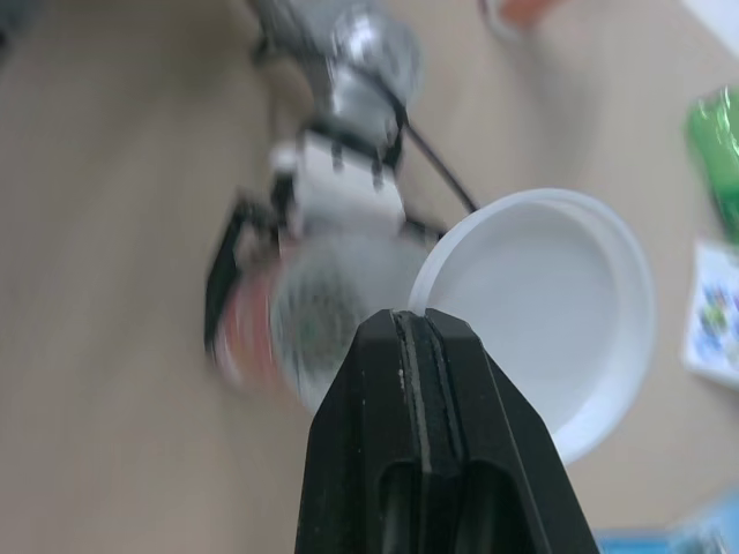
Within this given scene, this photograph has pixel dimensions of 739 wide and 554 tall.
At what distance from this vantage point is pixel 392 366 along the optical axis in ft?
0.226

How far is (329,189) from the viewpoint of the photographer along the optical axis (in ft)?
0.678

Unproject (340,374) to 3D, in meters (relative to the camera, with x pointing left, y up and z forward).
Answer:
(0.005, -0.016, 0.074)

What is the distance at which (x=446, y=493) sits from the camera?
57 mm

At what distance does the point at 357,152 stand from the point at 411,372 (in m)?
0.181

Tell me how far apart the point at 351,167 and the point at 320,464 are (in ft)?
0.585

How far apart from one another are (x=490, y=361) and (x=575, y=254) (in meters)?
0.053

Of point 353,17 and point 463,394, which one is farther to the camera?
point 353,17

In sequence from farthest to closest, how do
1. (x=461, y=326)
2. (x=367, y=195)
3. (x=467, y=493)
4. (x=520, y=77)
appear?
(x=520, y=77) → (x=367, y=195) → (x=461, y=326) → (x=467, y=493)

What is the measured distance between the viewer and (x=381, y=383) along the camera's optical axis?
0.066 meters

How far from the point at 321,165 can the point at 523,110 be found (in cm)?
26.9

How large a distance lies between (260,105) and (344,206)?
13.3 centimetres

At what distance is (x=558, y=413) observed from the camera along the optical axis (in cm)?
13.2

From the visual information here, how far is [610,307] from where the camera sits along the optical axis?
12.1cm

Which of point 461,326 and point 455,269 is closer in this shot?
point 461,326

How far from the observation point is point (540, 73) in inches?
16.59

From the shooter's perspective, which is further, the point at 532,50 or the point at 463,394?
the point at 532,50

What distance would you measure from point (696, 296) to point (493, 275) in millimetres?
485

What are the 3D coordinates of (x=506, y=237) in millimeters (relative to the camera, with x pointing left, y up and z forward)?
(-34, 11, 115)

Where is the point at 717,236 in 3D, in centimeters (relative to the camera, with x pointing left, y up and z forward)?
(-39.7, 5.0, 51.7)

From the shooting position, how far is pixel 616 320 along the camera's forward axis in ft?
0.408

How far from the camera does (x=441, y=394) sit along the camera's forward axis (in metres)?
0.066

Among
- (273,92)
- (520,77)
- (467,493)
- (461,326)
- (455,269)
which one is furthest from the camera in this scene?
(520,77)
